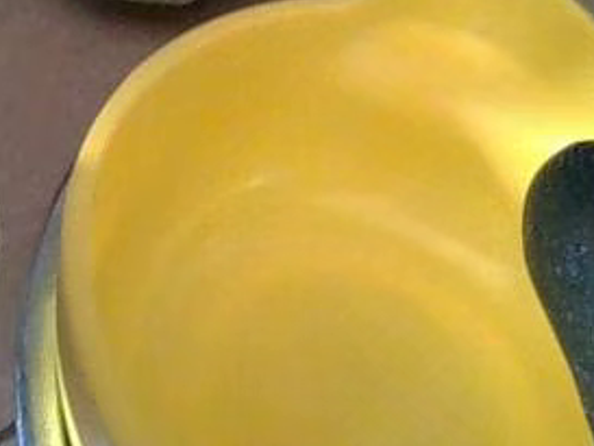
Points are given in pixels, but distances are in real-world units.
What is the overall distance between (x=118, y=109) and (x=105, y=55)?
0.285ft

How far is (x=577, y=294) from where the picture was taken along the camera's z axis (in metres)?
0.10

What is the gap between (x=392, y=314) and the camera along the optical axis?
0.585 feet

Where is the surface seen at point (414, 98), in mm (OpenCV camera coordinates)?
(23, -24, 171)

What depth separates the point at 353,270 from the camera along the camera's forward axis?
180mm

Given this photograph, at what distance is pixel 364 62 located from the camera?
0.17 m

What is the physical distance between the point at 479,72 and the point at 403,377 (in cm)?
6.0

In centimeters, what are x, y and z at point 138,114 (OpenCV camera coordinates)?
(-2.4, -1.7, 13.1)

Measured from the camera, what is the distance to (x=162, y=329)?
0.16m

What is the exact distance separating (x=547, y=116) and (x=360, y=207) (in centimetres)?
4.1

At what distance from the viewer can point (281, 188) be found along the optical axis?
17.8 centimetres

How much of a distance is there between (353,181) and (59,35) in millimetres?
82

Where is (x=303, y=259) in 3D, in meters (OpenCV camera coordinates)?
(0.001, 0.007, 0.177)

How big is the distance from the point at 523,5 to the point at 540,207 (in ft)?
0.23

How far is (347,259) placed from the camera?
180 mm

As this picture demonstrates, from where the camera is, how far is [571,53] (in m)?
0.16

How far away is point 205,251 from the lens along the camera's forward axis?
16.8 cm
